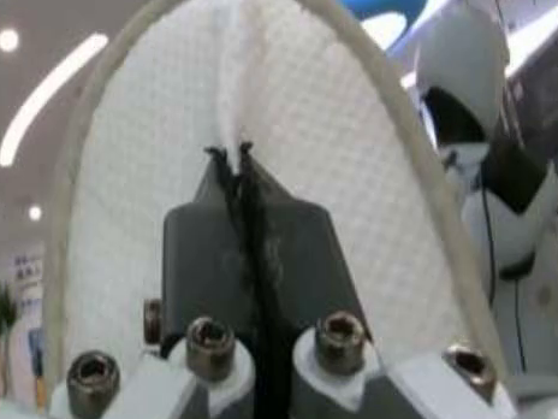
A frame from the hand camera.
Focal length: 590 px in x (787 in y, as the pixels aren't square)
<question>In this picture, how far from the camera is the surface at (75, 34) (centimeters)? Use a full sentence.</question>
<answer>The estimated depth of the surface at (75, 34) from the camera is 419.5 cm.</answer>
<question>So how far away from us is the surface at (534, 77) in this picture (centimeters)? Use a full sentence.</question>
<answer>Along the camera's viewing axis, the surface at (534, 77) is 267.5 cm out.</answer>
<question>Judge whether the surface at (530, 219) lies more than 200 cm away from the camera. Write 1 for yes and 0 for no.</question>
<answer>0</answer>
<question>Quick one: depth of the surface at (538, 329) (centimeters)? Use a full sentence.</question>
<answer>The camera is separated from the surface at (538, 329) by 106.7 cm.</answer>
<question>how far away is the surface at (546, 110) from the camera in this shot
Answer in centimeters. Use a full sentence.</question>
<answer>The surface at (546, 110) appears at a camera distance of 263.4 cm.</answer>
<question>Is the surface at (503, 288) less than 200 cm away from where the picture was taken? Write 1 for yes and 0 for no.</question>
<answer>1</answer>
